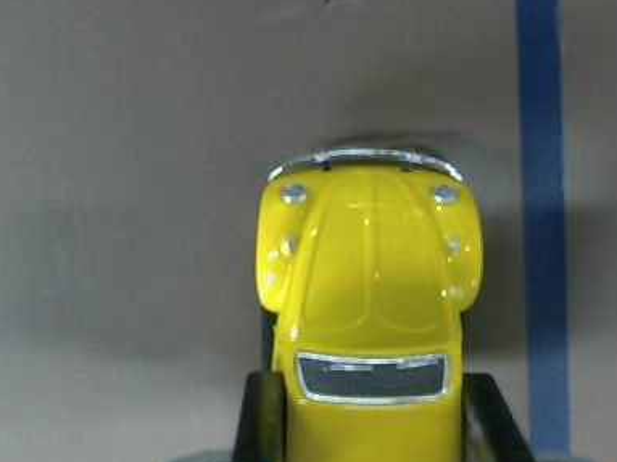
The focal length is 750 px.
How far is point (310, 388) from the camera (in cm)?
13.8
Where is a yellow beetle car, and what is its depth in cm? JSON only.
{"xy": [368, 243], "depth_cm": 14.6}
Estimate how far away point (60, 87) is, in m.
0.174
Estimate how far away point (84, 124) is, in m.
0.176
